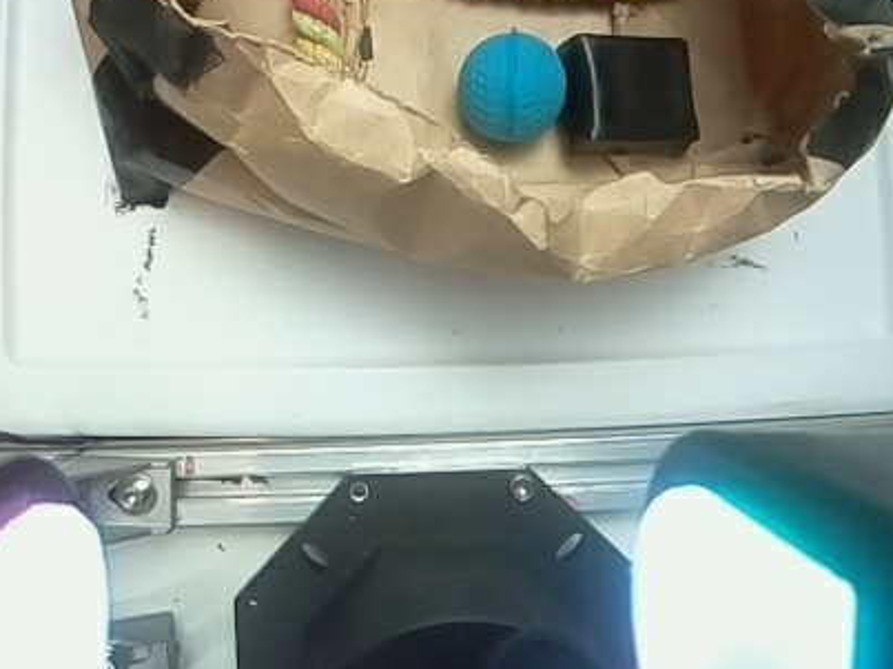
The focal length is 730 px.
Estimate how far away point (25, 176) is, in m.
0.289
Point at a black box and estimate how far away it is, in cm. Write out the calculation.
Location: (630, 89)
Opposite edges: (566, 95), (692, 95)
Size in the image = 692 - 566 = 126 px
Actual size: about 4.8 cm
Depth = focal length * actual size / size in the image = 730 * 4.8 / 126 = 27.8 cm
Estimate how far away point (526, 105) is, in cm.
26.5
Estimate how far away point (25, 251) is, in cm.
28.7
